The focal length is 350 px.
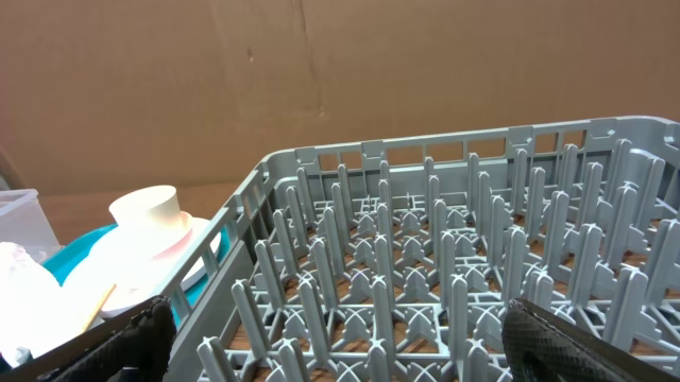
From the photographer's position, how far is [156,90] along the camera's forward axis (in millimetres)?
634

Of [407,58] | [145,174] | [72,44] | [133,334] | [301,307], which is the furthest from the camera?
[145,174]

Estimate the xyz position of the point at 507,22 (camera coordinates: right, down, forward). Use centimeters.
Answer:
(24.5, -24.0, 49.2)

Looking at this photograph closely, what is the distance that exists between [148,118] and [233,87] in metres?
0.197

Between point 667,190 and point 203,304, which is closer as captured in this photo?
point 203,304

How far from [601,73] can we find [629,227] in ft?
0.917

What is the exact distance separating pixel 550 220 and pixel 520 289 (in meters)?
0.078

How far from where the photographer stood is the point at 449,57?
52.4 cm

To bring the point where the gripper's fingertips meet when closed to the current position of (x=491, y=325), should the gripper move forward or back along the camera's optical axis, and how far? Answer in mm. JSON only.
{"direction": "forward", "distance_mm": 167}

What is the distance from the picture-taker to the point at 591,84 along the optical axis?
50.8 centimetres

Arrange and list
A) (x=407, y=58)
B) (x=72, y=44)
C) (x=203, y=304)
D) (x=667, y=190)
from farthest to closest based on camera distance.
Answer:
(x=72, y=44), (x=407, y=58), (x=667, y=190), (x=203, y=304)

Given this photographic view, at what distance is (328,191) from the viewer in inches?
19.69

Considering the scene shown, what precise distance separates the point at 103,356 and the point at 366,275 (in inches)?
11.36

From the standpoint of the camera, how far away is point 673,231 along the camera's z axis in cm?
25.7

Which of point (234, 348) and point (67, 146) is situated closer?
point (234, 348)

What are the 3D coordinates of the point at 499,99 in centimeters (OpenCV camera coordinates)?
(25.5, -14.2, 53.8)

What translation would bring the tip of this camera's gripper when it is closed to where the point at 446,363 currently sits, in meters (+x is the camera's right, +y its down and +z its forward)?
(0.081, 0.093, 0.157)

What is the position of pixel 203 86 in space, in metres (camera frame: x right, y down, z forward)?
(-0.239, -0.184, 0.613)

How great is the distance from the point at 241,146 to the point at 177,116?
0.439 ft

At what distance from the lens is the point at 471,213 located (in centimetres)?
43.0

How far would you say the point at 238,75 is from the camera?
1.944 feet

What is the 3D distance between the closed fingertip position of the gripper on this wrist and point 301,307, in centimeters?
24.9

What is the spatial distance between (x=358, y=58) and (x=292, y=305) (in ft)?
1.282

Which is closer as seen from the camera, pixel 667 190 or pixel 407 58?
pixel 667 190

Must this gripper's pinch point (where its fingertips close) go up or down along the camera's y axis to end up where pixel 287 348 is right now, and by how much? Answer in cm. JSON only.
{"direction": "down", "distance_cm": 6.8}

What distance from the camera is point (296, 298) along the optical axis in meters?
0.348

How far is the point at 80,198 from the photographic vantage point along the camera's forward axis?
748 millimetres
